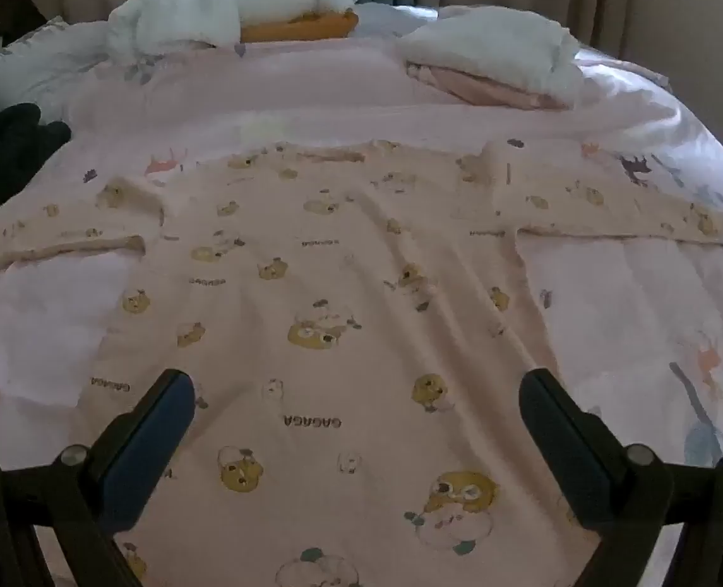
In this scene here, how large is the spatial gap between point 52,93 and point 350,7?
2.327 feet

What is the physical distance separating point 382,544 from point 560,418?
14.4 cm

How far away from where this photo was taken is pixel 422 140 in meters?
0.466

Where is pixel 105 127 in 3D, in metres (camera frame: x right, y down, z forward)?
(-0.483, -0.303, 0.566)

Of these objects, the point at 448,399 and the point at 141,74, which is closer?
the point at 448,399

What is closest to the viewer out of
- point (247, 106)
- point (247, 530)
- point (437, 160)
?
point (247, 530)

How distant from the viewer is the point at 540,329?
0.276 meters

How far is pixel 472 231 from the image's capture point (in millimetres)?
354

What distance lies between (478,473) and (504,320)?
4.80 inches

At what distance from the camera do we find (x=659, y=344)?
259 millimetres

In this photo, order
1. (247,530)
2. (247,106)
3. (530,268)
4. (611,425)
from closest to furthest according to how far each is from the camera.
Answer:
(247,530) → (611,425) → (530,268) → (247,106)

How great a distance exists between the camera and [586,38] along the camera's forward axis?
3.514 ft

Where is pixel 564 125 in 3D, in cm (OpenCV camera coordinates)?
(31.3, -25.3, 49.7)

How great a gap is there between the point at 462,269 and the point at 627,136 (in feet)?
1.555

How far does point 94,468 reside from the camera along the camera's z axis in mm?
63

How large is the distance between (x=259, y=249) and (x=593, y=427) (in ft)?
1.005

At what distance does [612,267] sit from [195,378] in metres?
0.376

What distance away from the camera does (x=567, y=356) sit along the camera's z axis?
0.260 metres

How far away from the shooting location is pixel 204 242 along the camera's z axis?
0.345 metres

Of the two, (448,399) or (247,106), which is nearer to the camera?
(448,399)

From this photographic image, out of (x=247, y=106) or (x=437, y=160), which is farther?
(x=247, y=106)

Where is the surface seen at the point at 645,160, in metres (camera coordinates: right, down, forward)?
(0.449, -0.200, 0.466)

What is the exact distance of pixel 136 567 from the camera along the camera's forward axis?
151 mm
